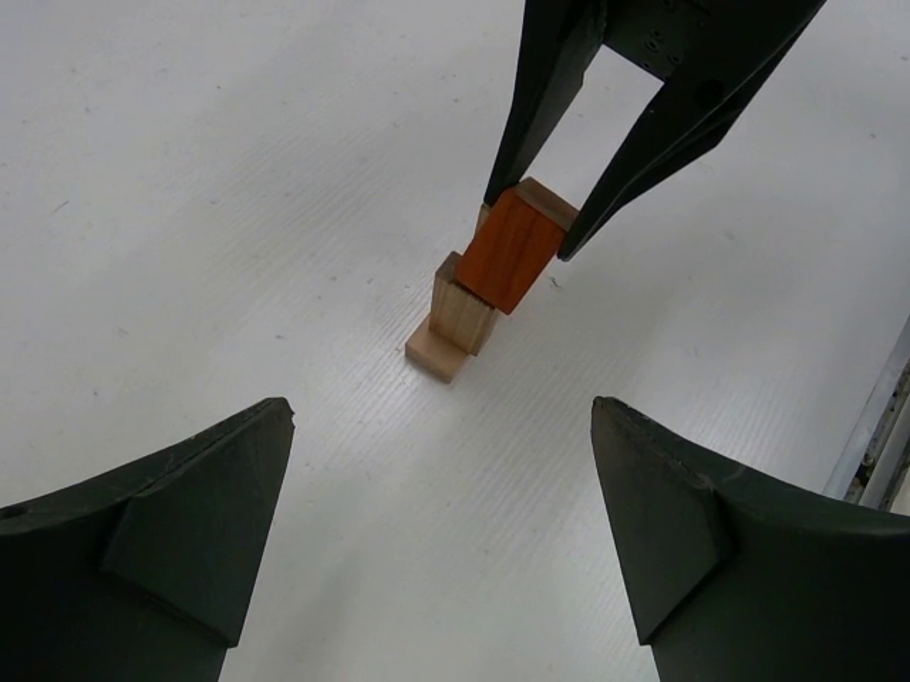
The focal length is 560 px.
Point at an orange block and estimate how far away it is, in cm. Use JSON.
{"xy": [516, 240], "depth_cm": 21.3}
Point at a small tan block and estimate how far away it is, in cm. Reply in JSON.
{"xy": [428, 348], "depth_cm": 28.3}
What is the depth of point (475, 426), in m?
0.29
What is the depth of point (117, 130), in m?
0.33
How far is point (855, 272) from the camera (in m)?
0.35
